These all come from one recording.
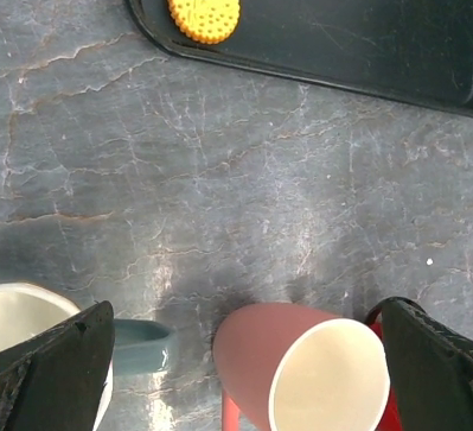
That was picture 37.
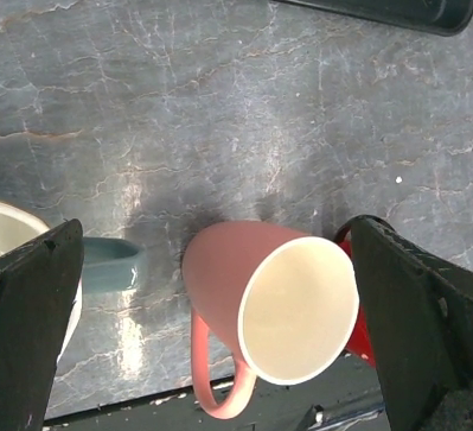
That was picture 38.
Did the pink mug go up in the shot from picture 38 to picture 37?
No
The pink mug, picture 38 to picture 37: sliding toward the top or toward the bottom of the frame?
Toward the bottom
